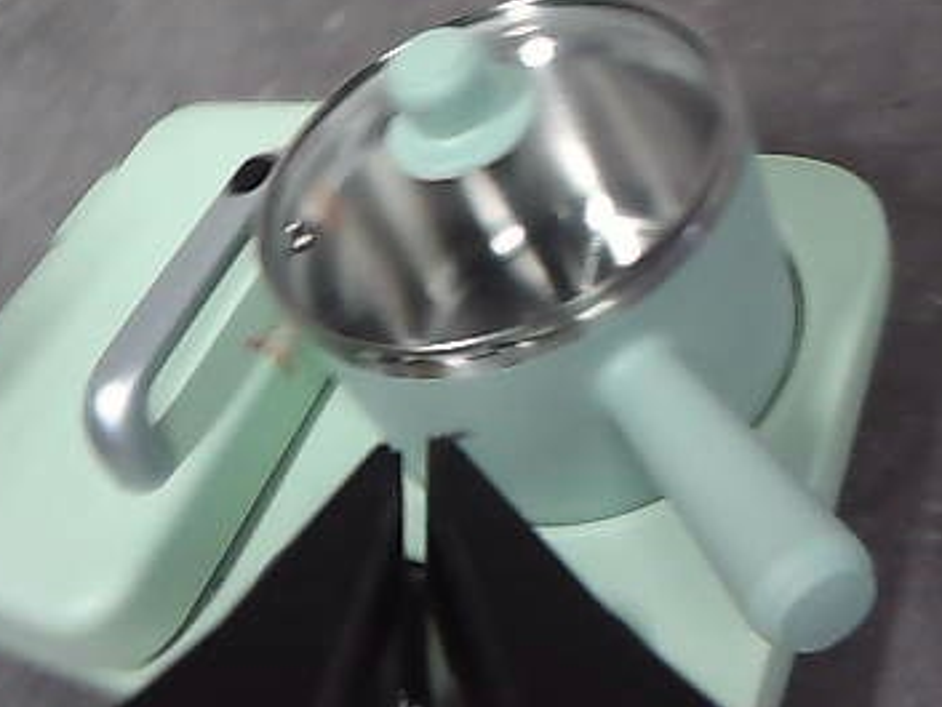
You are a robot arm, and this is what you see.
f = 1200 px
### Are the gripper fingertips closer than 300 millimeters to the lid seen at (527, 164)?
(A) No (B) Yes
(B)

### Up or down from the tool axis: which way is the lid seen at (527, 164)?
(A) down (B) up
(A)

